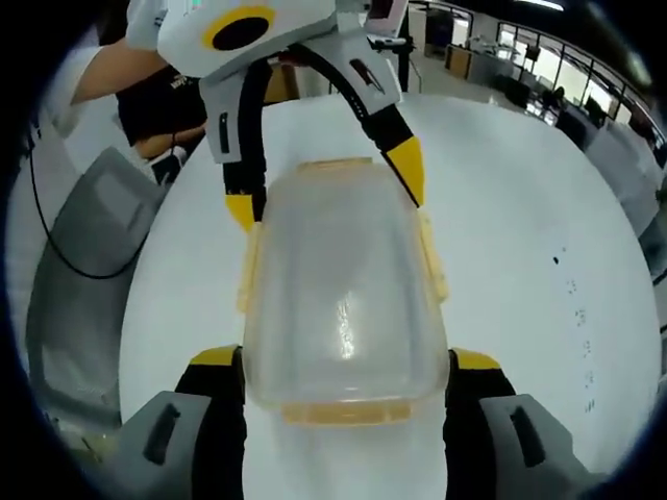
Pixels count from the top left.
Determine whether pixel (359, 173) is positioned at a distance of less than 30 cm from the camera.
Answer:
yes
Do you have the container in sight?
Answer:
yes
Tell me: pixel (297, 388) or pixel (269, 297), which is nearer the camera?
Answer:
pixel (297, 388)
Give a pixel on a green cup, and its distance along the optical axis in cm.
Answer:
not visible
